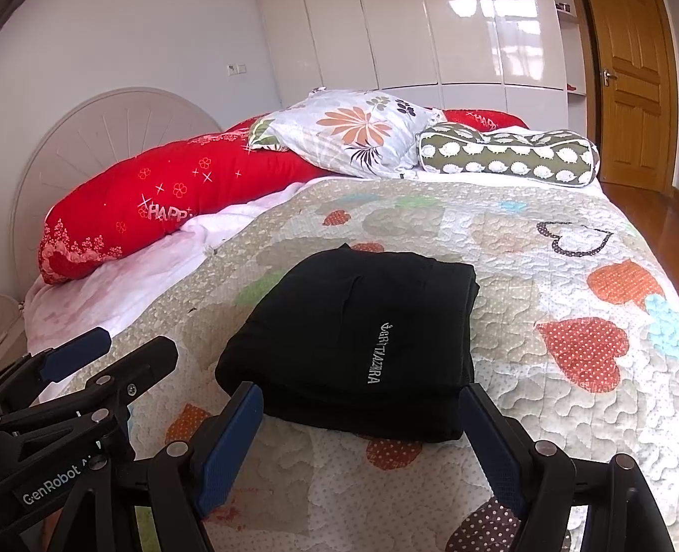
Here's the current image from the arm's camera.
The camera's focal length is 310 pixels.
distance camera to the surface at 374,507 - 15 cm
depth difference (the surface at 371,95 farther than the surface at 476,269) - 47 cm
the surface at 418,468 camera distance - 17 cm
